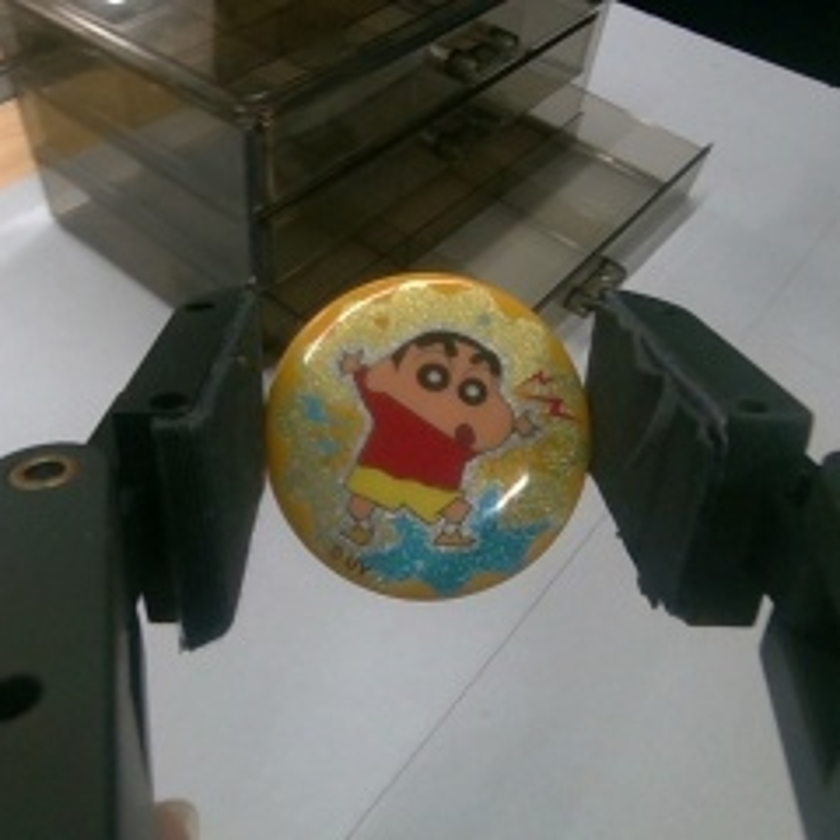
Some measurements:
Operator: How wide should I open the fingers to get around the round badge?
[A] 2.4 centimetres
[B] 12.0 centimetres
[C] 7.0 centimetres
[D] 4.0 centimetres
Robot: [D] 4.0 centimetres
